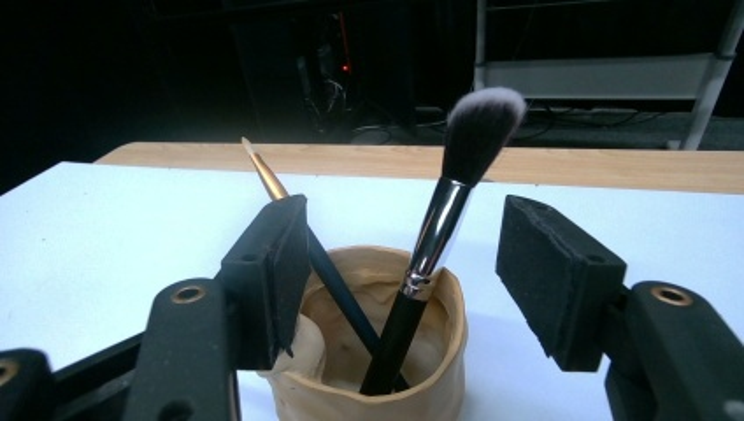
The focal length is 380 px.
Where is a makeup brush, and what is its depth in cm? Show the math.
Position in the image: (436, 237)
Opposite edges: (372, 356), (498, 88)
Size in the image = sqrt((498 - 372)**2 + (356 - 88)**2) = 296 px
Actual size ~ 11.1 cm
Distance = focal length * actual size / size in the image = 380 * 11.1 / 296 = 14.2 cm
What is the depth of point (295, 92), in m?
1.54
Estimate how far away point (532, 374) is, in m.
0.19
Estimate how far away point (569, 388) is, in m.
0.18
